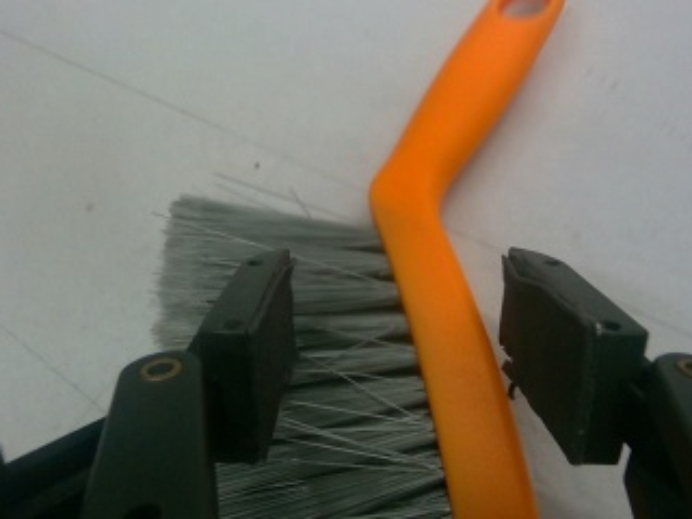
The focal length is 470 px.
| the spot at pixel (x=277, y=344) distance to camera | 0.083 m |
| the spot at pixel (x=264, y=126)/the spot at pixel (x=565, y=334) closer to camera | the spot at pixel (x=565, y=334) |
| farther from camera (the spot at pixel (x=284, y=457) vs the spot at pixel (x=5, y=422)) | the spot at pixel (x=5, y=422) |
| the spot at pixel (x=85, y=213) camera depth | 0.162 m |
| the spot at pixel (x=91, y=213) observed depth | 0.161 m |
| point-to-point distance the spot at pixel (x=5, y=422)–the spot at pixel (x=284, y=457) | 0.090 m |
